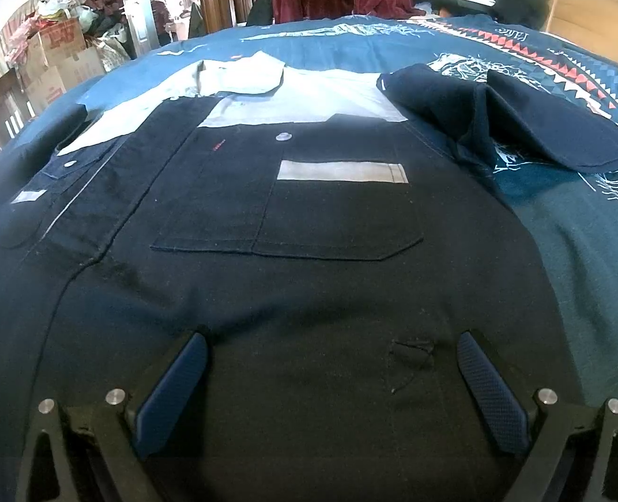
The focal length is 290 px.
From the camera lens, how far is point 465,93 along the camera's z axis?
0.166m

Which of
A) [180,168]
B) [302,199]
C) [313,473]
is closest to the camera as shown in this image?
[313,473]

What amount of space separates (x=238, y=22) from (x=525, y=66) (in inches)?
75.11

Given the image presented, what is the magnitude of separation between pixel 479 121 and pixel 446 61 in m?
0.229

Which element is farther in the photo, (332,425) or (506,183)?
(506,183)

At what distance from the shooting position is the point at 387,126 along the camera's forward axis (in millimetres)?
218

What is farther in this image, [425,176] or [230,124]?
[230,124]

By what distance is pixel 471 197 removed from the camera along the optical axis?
0.145m

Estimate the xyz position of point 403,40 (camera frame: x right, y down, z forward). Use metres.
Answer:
(0.173, -0.407, 0.424)

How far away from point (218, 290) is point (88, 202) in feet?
0.512

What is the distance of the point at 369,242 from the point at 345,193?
3.7 centimetres

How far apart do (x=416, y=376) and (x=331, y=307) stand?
0.042m

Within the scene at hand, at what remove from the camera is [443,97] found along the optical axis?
0.189 meters

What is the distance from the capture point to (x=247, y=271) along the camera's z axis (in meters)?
0.124

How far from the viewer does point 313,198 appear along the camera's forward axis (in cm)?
15.2

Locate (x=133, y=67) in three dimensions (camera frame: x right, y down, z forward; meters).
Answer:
(-0.499, -0.510, 0.572)

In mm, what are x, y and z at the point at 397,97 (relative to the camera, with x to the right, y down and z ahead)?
(86, -154, 249)

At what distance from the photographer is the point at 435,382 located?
87 millimetres

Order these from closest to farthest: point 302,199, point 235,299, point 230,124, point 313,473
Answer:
point 313,473 < point 235,299 < point 302,199 < point 230,124

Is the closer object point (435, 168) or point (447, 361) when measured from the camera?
point (447, 361)

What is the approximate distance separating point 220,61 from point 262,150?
0.373 metres

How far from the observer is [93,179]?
19.6cm

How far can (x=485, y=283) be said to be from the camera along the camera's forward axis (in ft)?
0.361
